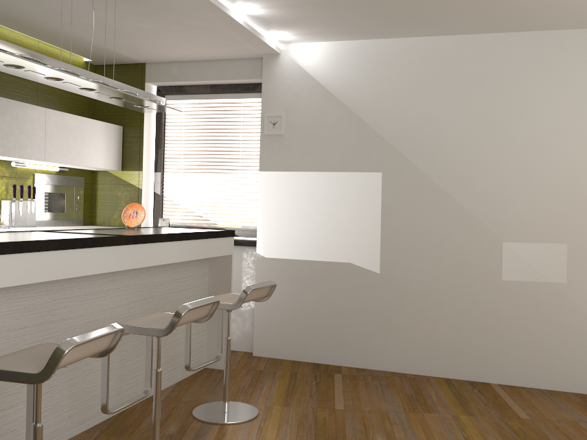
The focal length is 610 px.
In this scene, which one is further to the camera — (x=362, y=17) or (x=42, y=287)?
(x=362, y=17)

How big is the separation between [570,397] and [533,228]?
1283mm

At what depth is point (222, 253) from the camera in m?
4.71

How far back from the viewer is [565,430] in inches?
148

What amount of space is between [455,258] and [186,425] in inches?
97.2

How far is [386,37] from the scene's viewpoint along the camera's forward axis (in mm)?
4991

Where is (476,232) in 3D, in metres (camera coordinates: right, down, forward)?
(1.45, 0.10, 4.81)

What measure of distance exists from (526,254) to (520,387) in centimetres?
103

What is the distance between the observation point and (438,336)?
491cm

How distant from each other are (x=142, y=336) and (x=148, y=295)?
10.6 inches

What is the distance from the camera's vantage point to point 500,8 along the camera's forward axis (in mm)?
4195

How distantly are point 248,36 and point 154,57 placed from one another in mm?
1223

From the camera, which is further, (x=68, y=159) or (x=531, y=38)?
(x=68, y=159)

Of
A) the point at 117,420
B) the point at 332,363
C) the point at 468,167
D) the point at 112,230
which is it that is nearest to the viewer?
the point at 117,420

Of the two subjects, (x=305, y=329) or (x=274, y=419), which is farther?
(x=305, y=329)

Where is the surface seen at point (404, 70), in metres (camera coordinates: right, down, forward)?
(0.91, -1.22, 4.98)

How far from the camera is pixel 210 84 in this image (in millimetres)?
5830

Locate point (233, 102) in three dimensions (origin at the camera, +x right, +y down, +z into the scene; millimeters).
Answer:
(-566, -1113, 5793)

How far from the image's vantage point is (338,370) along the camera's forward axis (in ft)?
16.5

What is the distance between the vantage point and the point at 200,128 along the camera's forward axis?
233 inches

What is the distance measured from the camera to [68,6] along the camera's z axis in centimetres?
425

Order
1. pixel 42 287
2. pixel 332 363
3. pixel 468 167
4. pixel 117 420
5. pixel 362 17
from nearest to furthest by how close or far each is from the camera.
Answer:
pixel 42 287
pixel 117 420
pixel 362 17
pixel 468 167
pixel 332 363

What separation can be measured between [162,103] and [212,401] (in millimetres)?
2102
